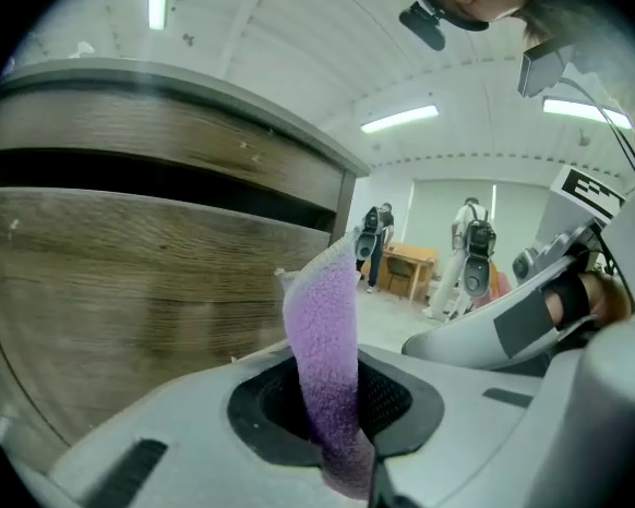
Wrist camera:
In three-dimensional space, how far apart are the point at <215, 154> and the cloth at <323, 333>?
around 0.14 m

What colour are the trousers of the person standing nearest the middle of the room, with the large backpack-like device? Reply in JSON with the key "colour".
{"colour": "white"}

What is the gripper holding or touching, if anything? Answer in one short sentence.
The gripper is holding a fuzzy cloth.

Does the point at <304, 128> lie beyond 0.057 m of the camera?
yes

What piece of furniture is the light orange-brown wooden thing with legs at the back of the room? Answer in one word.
Desk

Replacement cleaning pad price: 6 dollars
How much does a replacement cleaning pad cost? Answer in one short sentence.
A replacement cleaning pad costs 6 dollars.

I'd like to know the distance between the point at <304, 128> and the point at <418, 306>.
around 2.84 m

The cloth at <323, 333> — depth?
around 0.06 m

